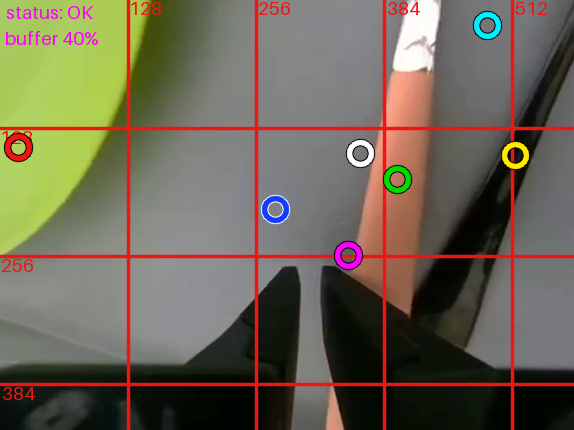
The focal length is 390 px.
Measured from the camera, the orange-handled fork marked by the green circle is 9.0 centimeters away.
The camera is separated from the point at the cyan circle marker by 8.9 centimeters.
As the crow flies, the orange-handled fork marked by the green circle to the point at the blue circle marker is 3.8 centimeters.
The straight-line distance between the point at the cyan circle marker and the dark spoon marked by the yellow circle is 3.1 centimeters.
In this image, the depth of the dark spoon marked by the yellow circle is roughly 9.4 centimeters.
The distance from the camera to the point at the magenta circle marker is 11.1 centimeters.
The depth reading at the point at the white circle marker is 10.3 centimeters.
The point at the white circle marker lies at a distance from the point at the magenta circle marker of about 2.9 centimeters.
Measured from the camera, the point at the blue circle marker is 11.4 centimeters away.
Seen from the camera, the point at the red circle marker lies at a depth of 11.7 centimeters.
